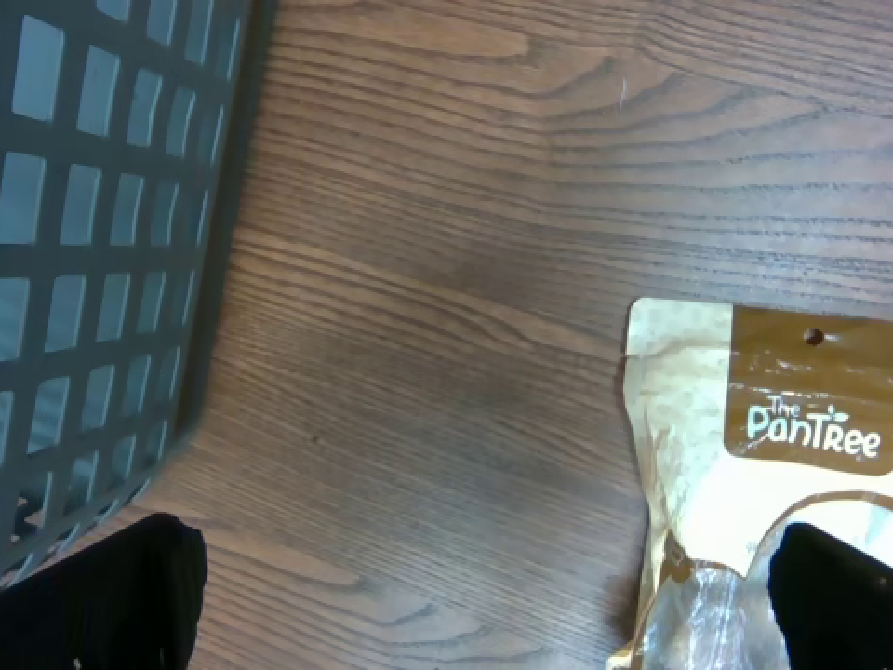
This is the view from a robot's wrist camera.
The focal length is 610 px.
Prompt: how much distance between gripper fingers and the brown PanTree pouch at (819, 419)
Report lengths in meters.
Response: I estimate 0.205 m.

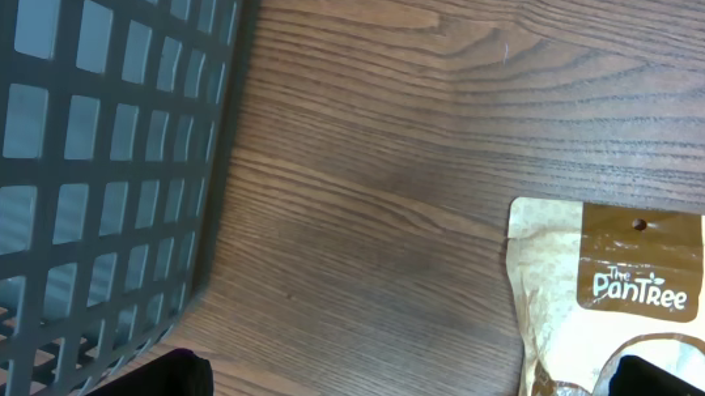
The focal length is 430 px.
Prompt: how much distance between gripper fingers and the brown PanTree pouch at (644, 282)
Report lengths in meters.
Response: I estimate 0.205 m.

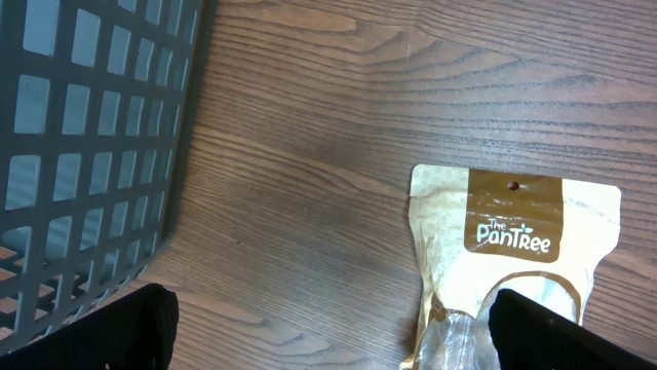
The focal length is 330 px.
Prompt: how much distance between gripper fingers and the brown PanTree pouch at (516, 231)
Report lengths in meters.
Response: I estimate 0.205 m.

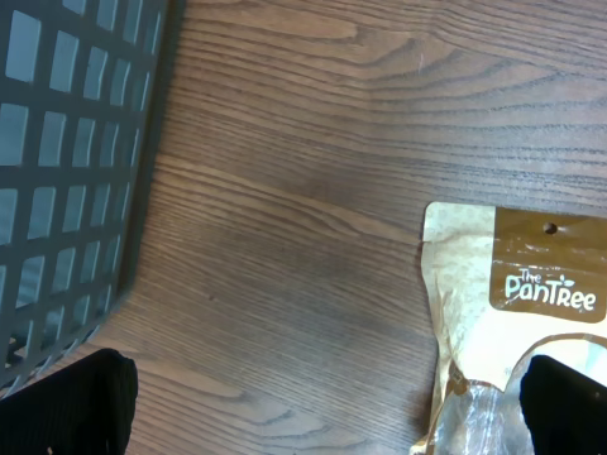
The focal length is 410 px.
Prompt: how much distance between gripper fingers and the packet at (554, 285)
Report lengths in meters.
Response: I estimate 0.205 m.

